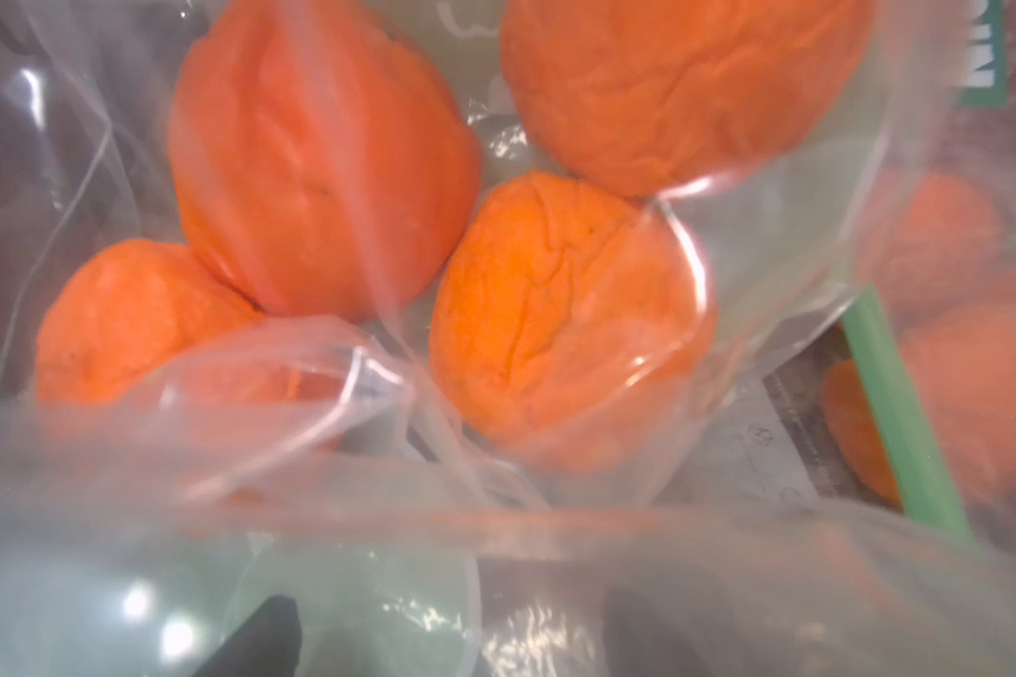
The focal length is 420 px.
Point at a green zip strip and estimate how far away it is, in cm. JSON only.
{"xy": [930, 497], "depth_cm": 10.8}
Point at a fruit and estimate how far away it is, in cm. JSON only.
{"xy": [663, 92], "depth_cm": 8.3}
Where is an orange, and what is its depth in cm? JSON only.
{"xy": [324, 150], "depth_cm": 9.1}
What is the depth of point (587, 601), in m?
0.141
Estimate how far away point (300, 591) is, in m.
0.133
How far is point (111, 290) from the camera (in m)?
0.104
